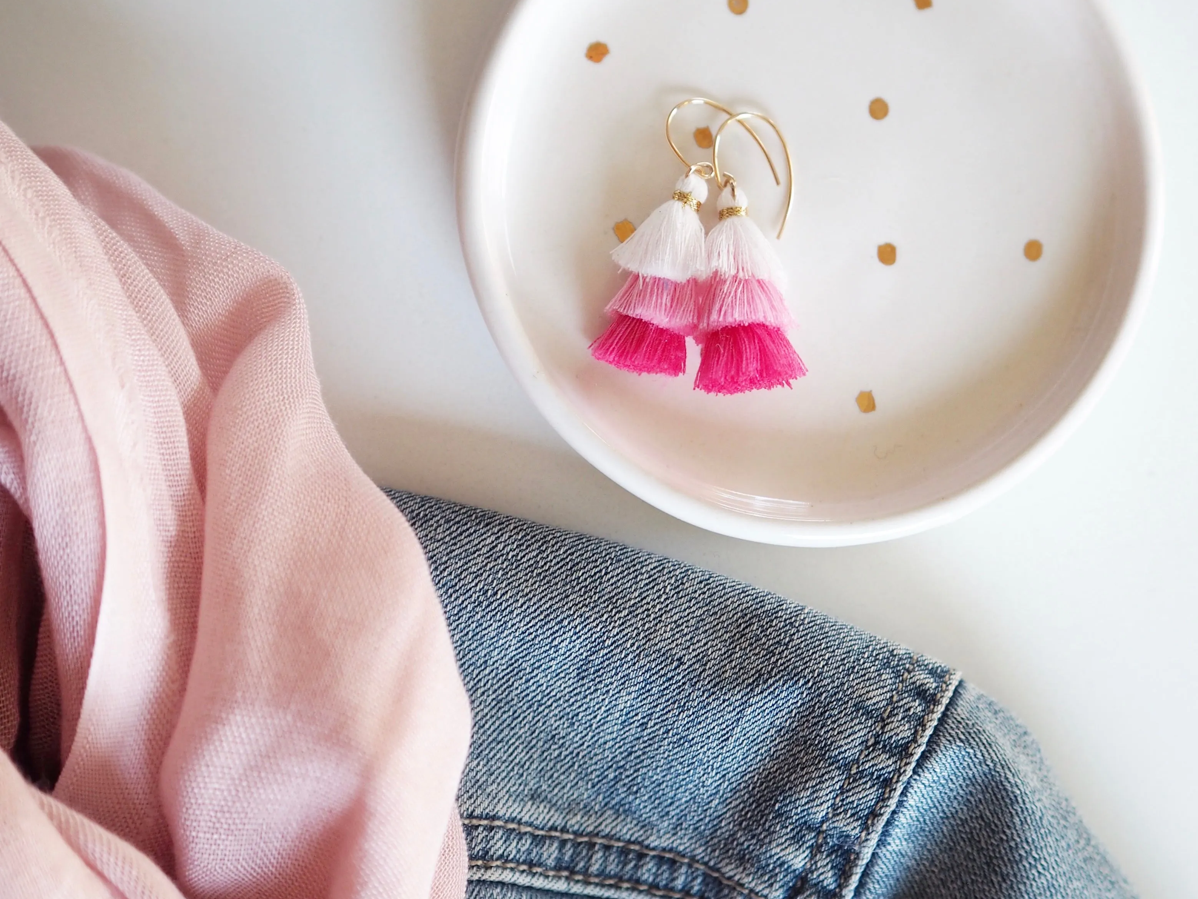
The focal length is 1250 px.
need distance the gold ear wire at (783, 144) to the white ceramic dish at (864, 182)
Approximately 1.4 cm
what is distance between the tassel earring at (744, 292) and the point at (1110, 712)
Approximately 10.3 cm
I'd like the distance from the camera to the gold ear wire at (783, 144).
Approximately 20.1 cm
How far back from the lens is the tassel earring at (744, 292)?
Approximately 19.2 cm
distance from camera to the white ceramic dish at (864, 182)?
Approximately 20.2 cm
